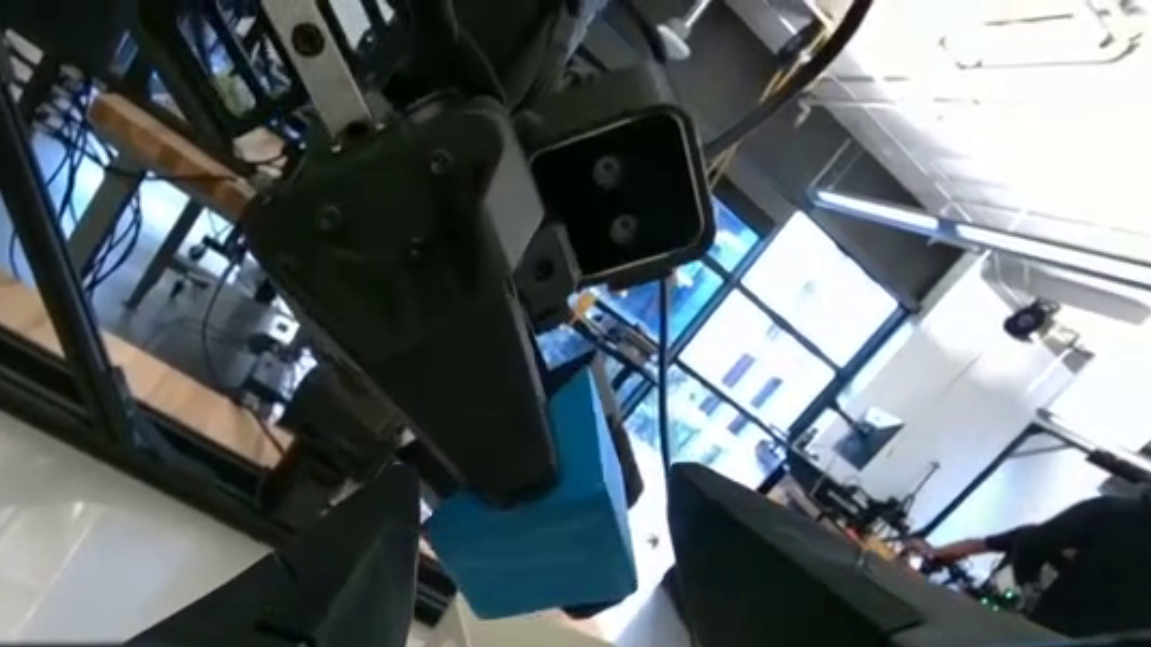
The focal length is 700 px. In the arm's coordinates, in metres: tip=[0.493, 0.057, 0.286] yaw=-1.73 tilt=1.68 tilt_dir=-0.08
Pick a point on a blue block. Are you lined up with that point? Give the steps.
Blue block: at (535, 557)
Going straight down, the gripper lands at: (563, 499)
Error right in the picture ~ 0.003 m
Error up in the picture ~ 0.000 m
Picture right, in the arm's axes = (cos(yaw), sin(yaw)) = (cos(-1.73), sin(-1.73)) = (-0.159, -0.987)
Picture up, in the arm's axes = (-sin(yaw), cos(yaw)) = (0.987, -0.159)
Move = error right * picture right + error up * picture up = 0.003 * (-0.159, -0.987) + 0.000 * (0.987, -0.159) = (0.000, -0.003) m
New position = tip + move = (0.493, 0.057) + (0.000, -0.003) = (0.493, 0.054) m
Length of the move = sqrt(0.000**2 + (-0.003)**2) = 0.003 m
Lined up (within 0.02 m)? 0.003 < 0.02, so yes
